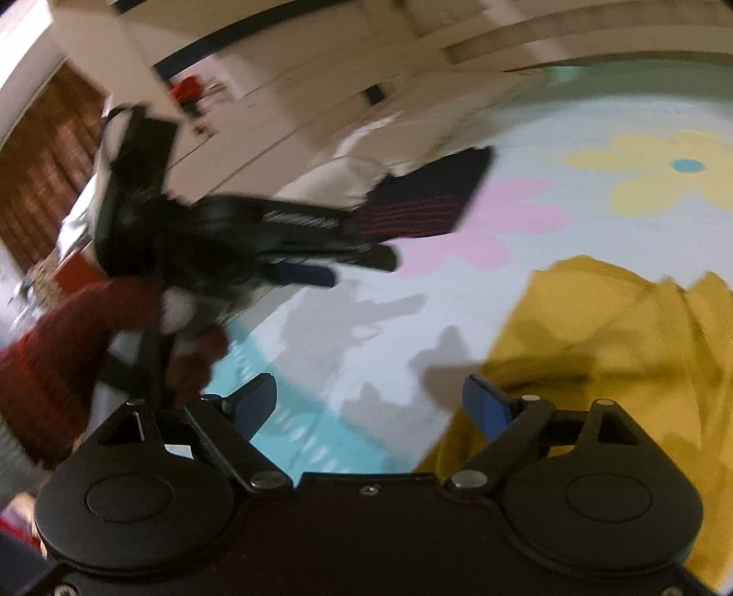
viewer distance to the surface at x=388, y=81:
90 cm
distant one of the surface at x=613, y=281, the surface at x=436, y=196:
The surface at x=436, y=196
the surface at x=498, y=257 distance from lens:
32 cm
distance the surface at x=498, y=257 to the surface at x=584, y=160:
22 cm
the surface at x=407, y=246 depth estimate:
43 cm
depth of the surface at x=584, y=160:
37 cm
